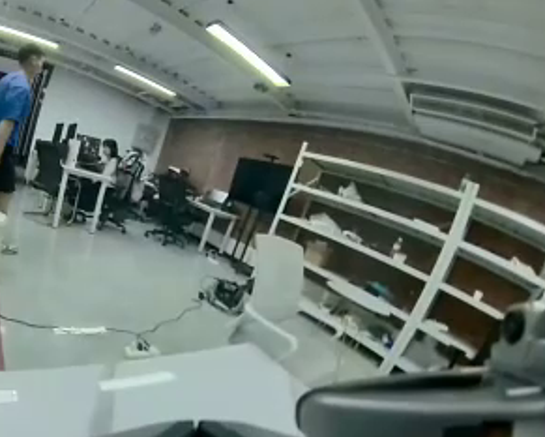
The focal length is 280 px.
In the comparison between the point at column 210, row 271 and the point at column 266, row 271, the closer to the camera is the point at column 266, row 271.
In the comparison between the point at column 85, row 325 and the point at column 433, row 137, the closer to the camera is the point at column 85, row 325.
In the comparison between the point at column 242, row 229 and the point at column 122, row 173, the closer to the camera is the point at column 122, row 173.
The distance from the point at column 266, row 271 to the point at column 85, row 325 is 1.1 metres.
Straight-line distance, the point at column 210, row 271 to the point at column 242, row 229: 1.2 metres.
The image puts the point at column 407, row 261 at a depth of 3.3 metres.
